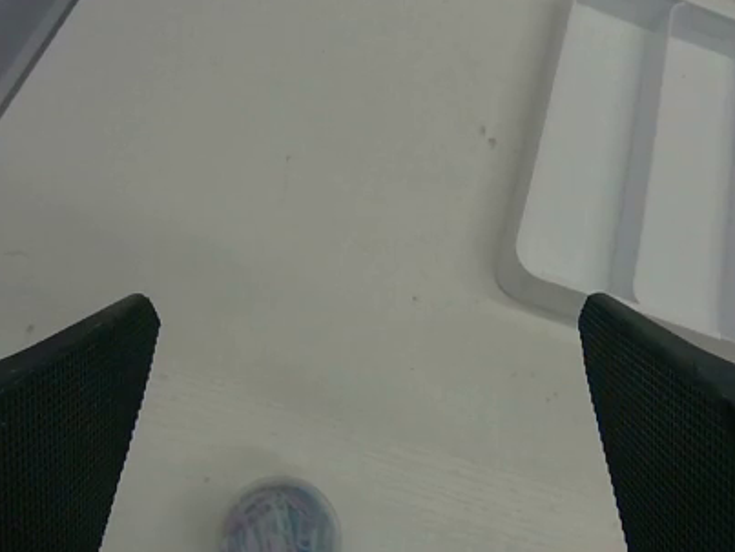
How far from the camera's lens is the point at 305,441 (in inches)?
15.95

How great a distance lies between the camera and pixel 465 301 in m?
0.447

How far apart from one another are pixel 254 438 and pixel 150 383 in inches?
2.58

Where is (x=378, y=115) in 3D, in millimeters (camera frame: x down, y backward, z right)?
(-111, -487, 8)

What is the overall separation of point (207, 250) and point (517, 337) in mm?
198

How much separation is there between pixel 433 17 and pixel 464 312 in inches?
9.16

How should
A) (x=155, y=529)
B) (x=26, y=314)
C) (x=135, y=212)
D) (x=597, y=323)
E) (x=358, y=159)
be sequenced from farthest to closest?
(x=358, y=159), (x=135, y=212), (x=26, y=314), (x=155, y=529), (x=597, y=323)

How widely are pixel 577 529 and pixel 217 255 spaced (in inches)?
10.36

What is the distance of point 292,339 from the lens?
424mm

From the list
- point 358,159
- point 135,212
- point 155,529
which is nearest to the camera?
point 155,529

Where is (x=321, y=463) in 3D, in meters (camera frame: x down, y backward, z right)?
(0.103, -0.402, -0.025)

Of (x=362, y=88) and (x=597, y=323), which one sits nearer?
(x=597, y=323)

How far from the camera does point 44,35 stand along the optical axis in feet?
1.587

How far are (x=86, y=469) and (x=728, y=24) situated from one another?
56.4cm

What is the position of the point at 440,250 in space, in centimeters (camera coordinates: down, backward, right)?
(-1.7, -45.7, 4.7)

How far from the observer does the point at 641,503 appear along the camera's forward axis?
0.367 feet

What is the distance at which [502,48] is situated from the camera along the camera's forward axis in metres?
0.523

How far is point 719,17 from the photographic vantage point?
0.520 m

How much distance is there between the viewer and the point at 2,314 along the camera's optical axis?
407mm

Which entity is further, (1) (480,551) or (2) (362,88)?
(2) (362,88)

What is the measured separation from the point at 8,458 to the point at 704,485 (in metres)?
0.093

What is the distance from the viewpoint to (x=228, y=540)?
0.336 metres

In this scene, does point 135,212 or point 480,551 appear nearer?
point 480,551
